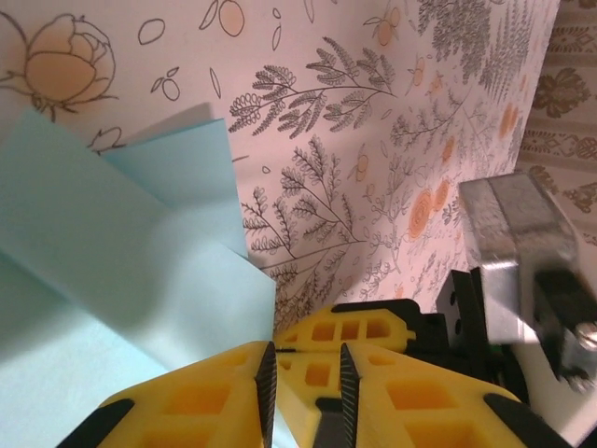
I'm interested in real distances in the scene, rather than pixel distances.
how far away is the point at column 18, row 55 from the point at column 519, row 134
Round it.
Answer:
21 inches
Find the depth of the point at column 367, row 159. Round it.
Answer:
7 inches
From where the camera stands, is the point at column 572, row 73 or the point at column 191, row 80 closer?
Answer:
The point at column 191, row 80
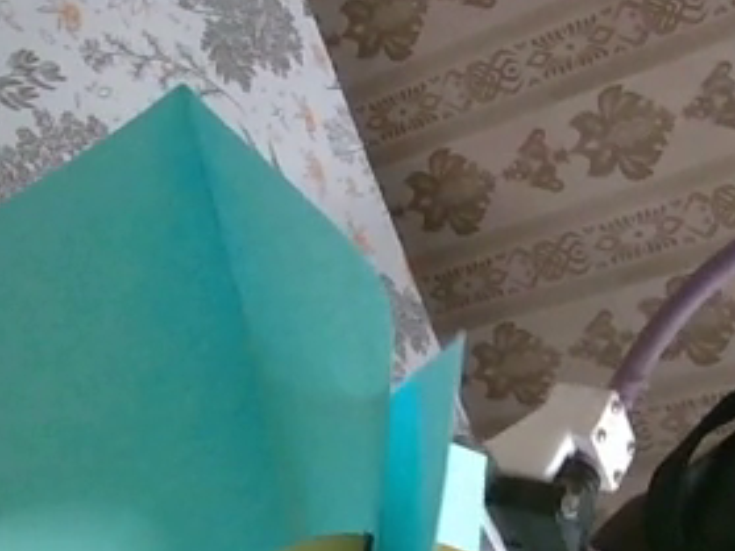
how far away is the point at column 723, row 365 from the point at column 694, row 46
Round it.
Answer:
9 inches
Find the depth of the point at column 694, row 46. Round it.
Answer:
27 inches
From where the camera stands, is the point at column 515, row 460 or the point at column 327, row 3 closer?
Answer:
The point at column 515, row 460
